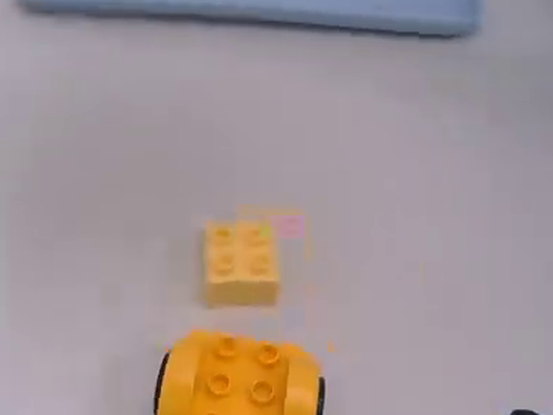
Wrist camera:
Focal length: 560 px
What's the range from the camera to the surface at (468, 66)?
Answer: around 42.9 cm
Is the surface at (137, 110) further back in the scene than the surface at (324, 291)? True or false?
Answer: true
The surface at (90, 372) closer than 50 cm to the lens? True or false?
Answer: true
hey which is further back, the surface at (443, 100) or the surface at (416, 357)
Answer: the surface at (443, 100)
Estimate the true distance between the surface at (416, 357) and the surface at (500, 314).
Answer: around 5.1 cm
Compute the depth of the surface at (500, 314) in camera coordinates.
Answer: around 26.7 cm
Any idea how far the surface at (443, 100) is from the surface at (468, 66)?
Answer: around 5.4 cm
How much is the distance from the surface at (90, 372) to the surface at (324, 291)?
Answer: around 11.3 cm
